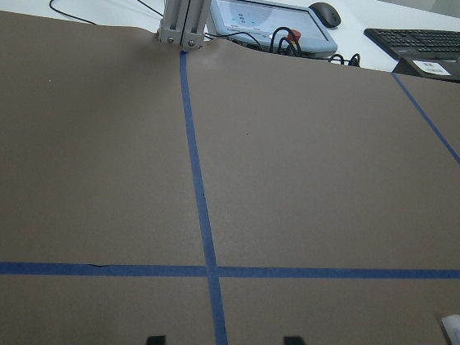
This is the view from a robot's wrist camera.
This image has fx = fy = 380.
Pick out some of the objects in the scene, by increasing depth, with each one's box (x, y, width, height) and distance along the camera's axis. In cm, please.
- white cylindrical object: [442, 315, 18, 30], 33.8 cm
- black computer mouse: [309, 2, 32, 26], 105.0 cm
- black keyboard: [364, 29, 96, 31], 108.8 cm

